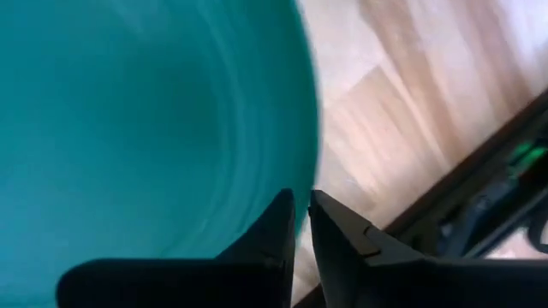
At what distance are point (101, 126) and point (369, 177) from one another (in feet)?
0.498

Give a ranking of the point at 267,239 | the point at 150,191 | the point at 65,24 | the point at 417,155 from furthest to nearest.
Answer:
the point at 417,155 > the point at 150,191 > the point at 65,24 > the point at 267,239

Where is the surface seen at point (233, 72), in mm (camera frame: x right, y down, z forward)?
(-21, -40, 132)

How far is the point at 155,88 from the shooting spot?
127 millimetres

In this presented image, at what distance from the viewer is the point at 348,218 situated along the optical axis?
0.260 feet

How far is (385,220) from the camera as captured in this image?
0.639ft

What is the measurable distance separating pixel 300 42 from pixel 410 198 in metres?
0.131

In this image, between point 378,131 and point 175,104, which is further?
point 378,131

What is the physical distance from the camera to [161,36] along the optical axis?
0.392 ft

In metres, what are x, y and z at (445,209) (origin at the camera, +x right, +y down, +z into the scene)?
(0.109, 0.035, 0.179)

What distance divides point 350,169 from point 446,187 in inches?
2.82

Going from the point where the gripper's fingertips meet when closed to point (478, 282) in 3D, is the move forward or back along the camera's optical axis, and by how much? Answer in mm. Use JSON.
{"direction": "back", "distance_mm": 73}

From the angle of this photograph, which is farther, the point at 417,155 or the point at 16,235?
the point at 417,155

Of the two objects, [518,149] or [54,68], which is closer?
[54,68]

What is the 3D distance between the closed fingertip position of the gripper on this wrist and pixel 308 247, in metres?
0.088

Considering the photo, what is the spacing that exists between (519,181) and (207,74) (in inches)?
8.55

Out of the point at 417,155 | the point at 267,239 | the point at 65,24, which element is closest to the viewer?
the point at 267,239

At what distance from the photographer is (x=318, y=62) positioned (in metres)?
0.145

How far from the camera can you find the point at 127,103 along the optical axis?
0.127 metres

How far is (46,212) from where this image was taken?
13.4 centimetres

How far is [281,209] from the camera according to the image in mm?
86

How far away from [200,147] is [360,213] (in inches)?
4.47

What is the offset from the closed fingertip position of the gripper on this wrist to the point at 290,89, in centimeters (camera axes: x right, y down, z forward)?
(-0.4, -5.2, 3.1)

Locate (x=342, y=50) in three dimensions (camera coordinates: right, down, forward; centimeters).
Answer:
(3.4, -5.5, 14.6)

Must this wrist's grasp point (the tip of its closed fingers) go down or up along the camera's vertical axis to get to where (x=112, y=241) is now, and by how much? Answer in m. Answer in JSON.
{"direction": "down", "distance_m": 0.027}

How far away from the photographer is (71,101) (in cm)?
12.1

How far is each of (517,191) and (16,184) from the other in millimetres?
298
